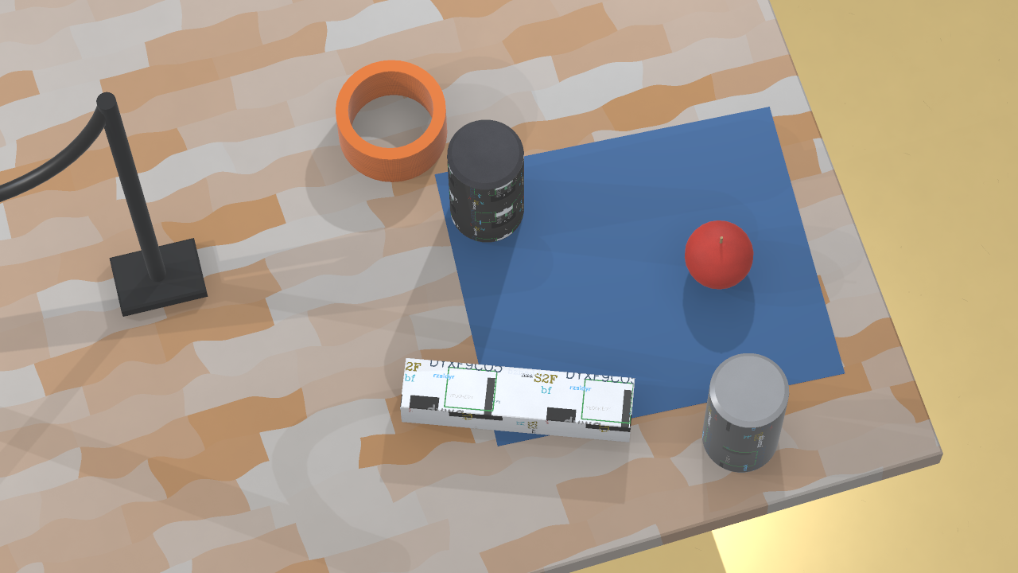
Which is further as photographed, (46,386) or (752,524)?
(752,524)

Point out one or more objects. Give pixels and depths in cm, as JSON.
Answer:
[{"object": "can", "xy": [744, 412], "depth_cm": 243.6}, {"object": "box", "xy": [517, 399], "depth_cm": 253.0}]

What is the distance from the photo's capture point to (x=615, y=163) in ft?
8.719

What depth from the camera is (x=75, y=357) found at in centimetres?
258.9

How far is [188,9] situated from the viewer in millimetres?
2720

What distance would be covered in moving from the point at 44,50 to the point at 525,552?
0.652 meters

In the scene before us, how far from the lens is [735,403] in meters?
2.439

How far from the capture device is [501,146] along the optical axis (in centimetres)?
253.0

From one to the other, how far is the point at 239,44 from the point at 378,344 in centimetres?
32.4

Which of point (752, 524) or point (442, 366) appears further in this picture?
point (752, 524)

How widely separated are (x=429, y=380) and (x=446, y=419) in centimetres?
3.7

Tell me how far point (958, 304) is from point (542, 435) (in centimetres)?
118.6

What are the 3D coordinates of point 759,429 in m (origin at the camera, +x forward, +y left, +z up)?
(2.441, -0.207, -0.118)

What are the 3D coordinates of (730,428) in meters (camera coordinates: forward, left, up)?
(2.449, -0.184, -0.118)

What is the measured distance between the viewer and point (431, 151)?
263.0cm

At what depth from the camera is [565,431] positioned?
8.352ft

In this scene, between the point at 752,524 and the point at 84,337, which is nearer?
the point at 84,337

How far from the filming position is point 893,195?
3674mm
